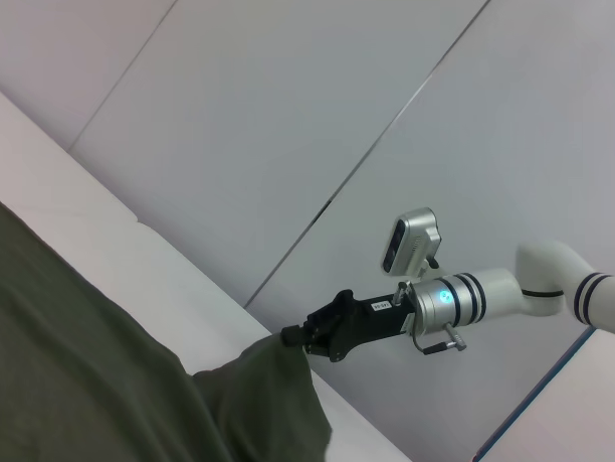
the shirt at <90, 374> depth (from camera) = 45 centimeters
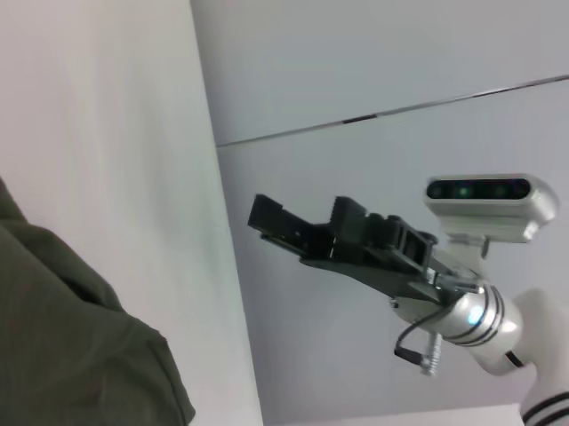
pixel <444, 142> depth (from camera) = 63 centimeters
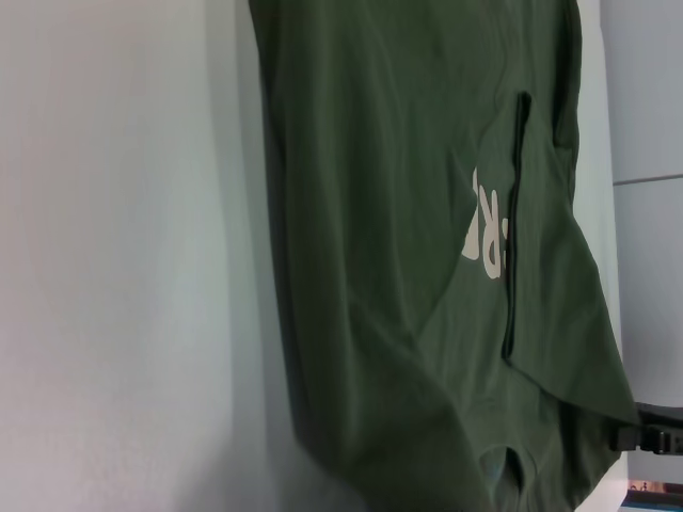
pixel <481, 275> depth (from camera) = 34 centimeters
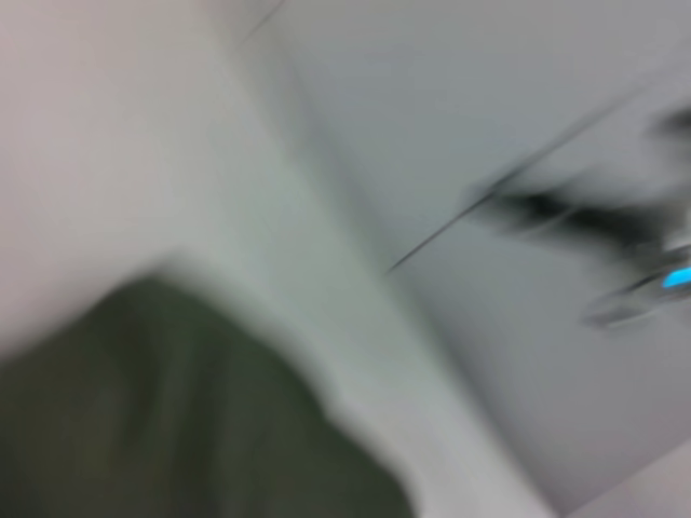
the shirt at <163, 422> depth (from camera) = 33 centimeters
